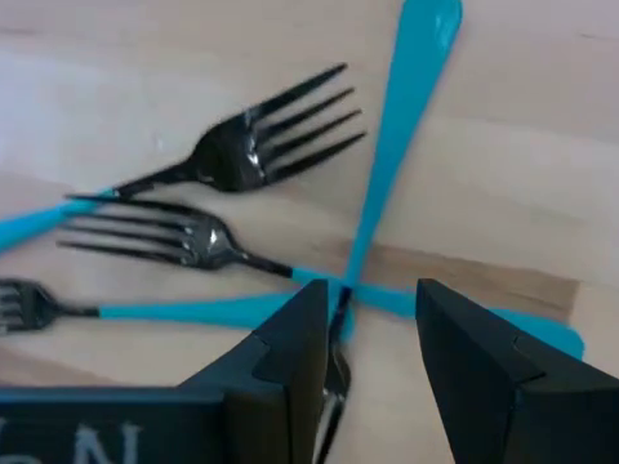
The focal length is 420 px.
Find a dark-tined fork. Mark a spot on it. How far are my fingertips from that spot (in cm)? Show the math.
Where the fingertips would meet: at (383, 299), depth ≈ 10.9 cm
Dark-tined fork: at (234, 163), depth ≈ 14.8 cm
Ahead = object depth - fingertip depth = 14.8 - 10.9 = 3.9 cm
Right of the fingertips ≈ -4.8 cm
Down from the fingertips ≈ -4.1 cm
Distance = sqrt(ahead^2 + right^2 + down^2) = sqrt(3.9^2 + (-4.8)^2 + (-4.1)^2) = 7.4 cm
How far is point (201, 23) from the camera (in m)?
0.14
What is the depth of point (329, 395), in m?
0.15
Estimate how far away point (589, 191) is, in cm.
13.1
